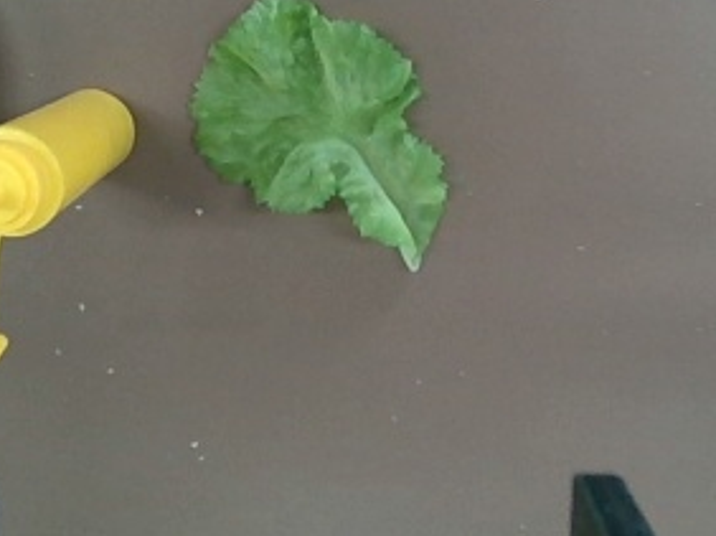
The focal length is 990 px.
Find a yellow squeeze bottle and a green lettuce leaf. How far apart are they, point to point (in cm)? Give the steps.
Yellow squeeze bottle: pixel (26, 171), depth ≈ 40.6 cm
Green lettuce leaf: pixel (303, 95), depth ≈ 54.0 cm
Offset in the image plane ≈ 11.4 cm
Depth offset = 54.0 - 40.6 = 13.4 cm
Total distance = √(offset in the image plane² + depth offset²) = √(11.4² + 13.4²) = 17.6 cm
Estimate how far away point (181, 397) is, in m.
0.59
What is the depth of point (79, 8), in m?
0.54
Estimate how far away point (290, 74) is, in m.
0.54
